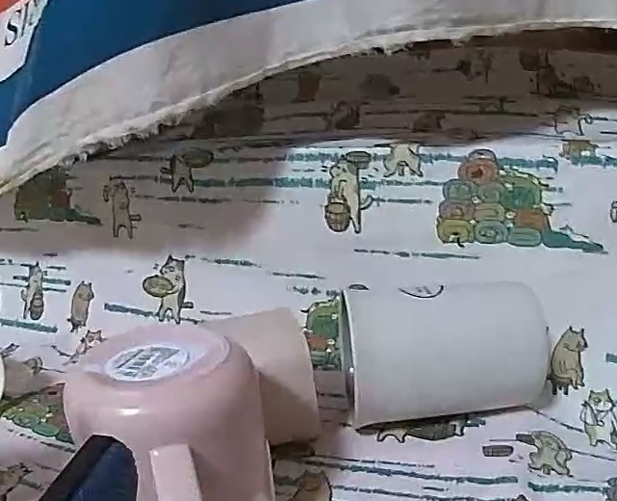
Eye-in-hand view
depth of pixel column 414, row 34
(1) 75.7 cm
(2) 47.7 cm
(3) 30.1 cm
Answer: (3) 30.1 cm
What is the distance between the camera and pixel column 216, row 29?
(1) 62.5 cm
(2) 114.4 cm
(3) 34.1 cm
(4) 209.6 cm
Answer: (3) 34.1 cm
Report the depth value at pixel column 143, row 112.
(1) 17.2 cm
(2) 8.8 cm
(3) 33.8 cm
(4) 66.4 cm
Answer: (3) 33.8 cm
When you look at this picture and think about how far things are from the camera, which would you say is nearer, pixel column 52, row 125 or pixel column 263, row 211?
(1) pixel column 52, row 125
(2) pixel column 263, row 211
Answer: (1) pixel column 52, row 125
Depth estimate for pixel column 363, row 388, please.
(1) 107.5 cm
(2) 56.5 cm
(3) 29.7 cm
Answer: (3) 29.7 cm
